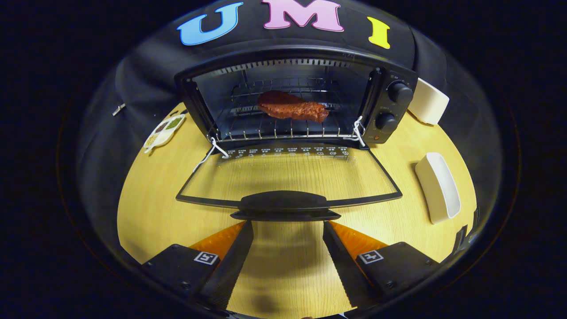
* **the black toaster oven at (x=390, y=108) camera distance:** 16 cm
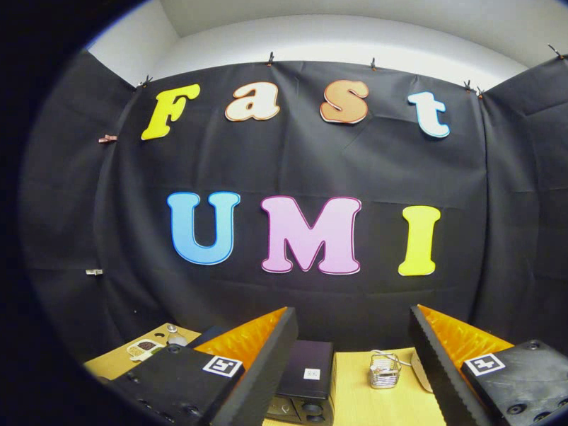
* **the toaster oven at (x=309, y=385) camera distance:** 29 cm
